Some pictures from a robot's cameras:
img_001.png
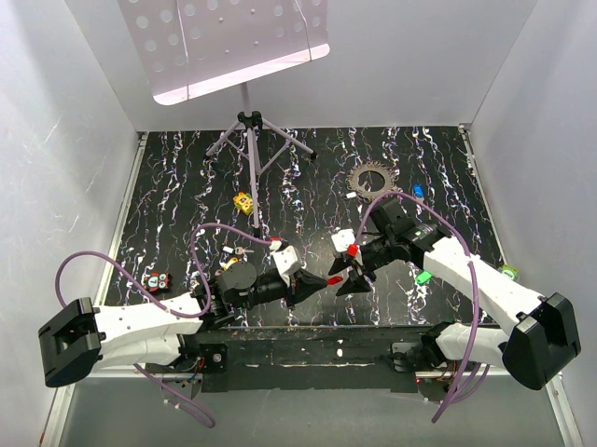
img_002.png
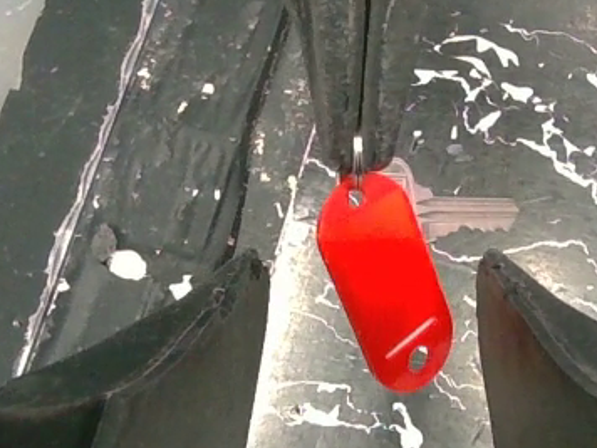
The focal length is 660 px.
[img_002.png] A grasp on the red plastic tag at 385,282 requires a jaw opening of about 2.1 cm.
